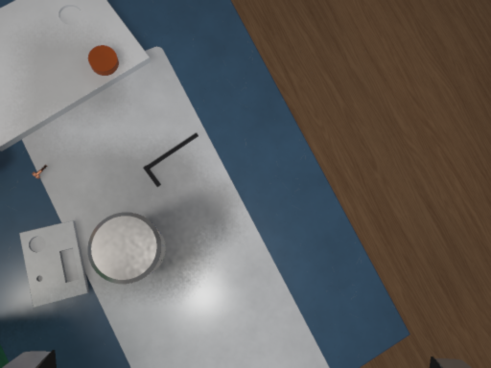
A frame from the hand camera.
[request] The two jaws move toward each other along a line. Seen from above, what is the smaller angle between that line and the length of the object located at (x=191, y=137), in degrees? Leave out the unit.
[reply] 38
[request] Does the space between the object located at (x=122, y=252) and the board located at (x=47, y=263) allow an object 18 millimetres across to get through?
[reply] Yes.
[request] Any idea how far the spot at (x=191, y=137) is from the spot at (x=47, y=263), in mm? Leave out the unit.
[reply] 225
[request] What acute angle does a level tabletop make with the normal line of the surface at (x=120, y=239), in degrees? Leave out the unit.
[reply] 90
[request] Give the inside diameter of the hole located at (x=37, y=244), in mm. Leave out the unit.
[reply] 18
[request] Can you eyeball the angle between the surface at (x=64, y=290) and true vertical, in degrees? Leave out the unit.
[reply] 90
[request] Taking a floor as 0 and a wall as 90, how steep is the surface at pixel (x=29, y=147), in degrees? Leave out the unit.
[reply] 2
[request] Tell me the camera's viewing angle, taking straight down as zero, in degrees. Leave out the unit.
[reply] 14
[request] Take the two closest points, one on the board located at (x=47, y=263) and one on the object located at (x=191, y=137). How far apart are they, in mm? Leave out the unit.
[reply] 102
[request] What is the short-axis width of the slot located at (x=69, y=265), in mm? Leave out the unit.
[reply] 15
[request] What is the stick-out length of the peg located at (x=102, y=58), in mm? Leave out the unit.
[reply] 13
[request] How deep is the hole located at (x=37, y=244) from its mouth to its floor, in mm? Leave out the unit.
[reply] 5
